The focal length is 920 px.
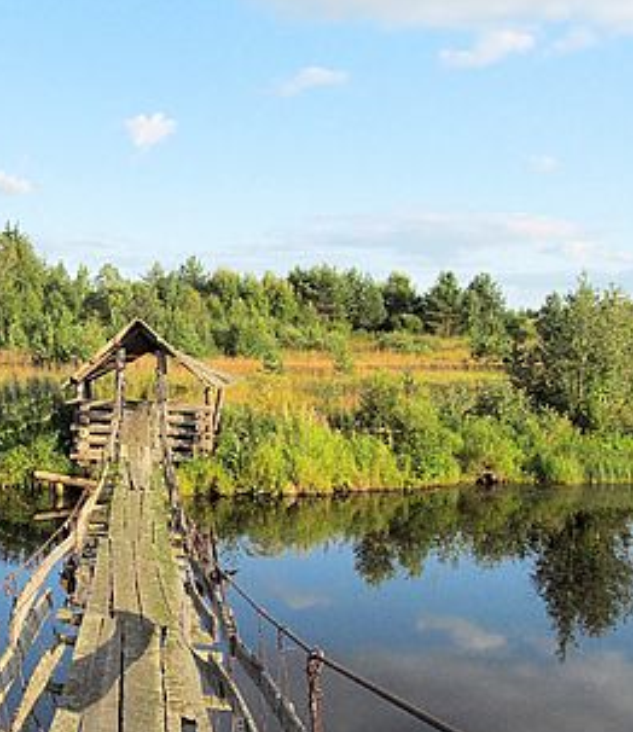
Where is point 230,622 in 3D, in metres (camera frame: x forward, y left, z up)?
(8.28, 0.79, -2.38)

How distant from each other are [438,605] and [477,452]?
13.4m

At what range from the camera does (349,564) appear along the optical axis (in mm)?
19636

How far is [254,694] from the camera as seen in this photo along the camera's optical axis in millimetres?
11249

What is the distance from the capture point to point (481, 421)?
103 ft

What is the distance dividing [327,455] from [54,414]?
27.2 ft

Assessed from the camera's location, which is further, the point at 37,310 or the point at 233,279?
the point at 233,279

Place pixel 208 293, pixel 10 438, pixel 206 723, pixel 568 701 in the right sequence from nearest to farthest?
pixel 206 723
pixel 568 701
pixel 10 438
pixel 208 293

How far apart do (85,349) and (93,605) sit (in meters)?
31.3

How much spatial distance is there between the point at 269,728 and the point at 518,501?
1776 cm

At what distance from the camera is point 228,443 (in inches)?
1057

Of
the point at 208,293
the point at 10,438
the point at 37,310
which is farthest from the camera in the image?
the point at 208,293

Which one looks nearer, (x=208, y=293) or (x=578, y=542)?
(x=578, y=542)

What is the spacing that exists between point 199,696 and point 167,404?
58.2ft

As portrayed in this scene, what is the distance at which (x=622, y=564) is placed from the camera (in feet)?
67.3

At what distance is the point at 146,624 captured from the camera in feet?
29.2

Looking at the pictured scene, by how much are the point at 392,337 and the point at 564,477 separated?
30.2 m

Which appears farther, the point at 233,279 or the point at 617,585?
the point at 233,279

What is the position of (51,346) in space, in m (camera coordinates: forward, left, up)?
(41.00, 12.04, 0.88)

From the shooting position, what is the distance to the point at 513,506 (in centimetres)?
2665

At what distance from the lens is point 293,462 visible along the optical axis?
27.1 metres

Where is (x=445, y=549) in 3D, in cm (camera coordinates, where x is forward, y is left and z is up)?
(2126, -294, -426)

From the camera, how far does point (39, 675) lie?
7.46 metres
